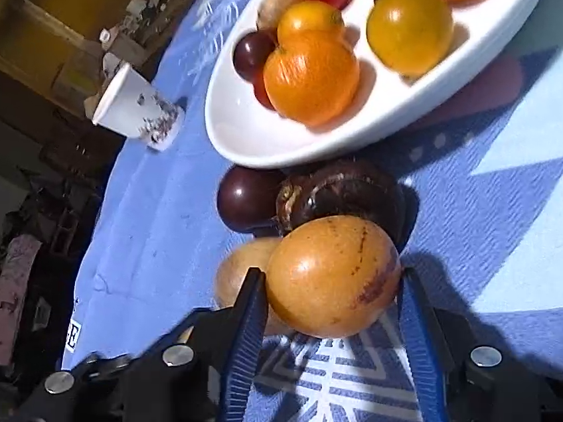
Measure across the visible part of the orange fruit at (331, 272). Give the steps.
Actual size ≈ 3.6 cm
Edge pixels: (320, 218), (346, 337)
Size in pixels = √((346 − 320)² + (337 − 218)²) = 122 px
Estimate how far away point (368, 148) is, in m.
0.191
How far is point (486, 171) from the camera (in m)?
0.144
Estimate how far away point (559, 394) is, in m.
0.069
